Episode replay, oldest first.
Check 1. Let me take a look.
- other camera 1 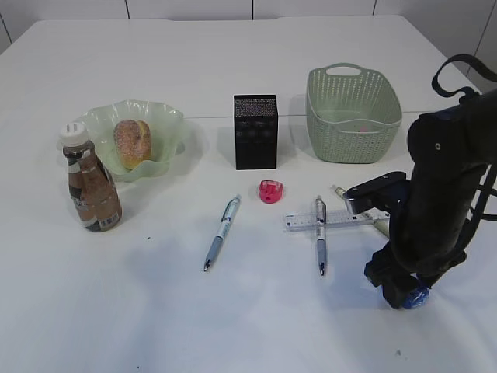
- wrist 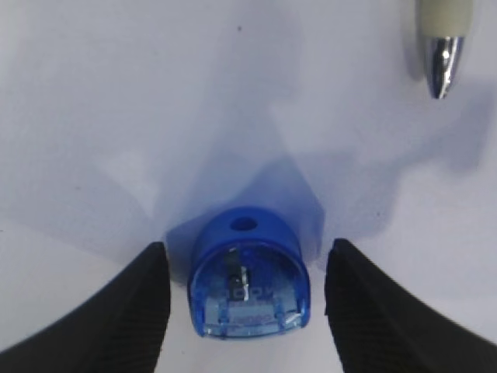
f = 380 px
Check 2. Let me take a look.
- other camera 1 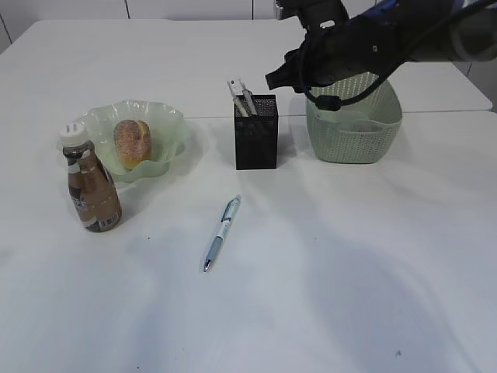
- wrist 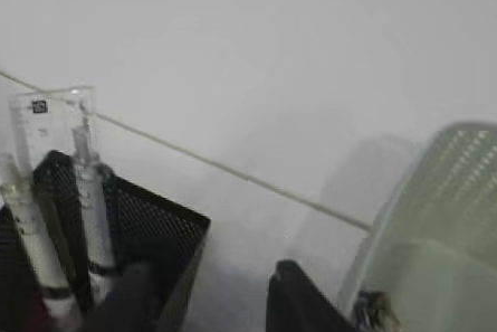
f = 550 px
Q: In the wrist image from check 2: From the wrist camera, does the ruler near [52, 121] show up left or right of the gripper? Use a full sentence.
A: To bring the tool in line with the ruler near [52, 121], nudge it left.
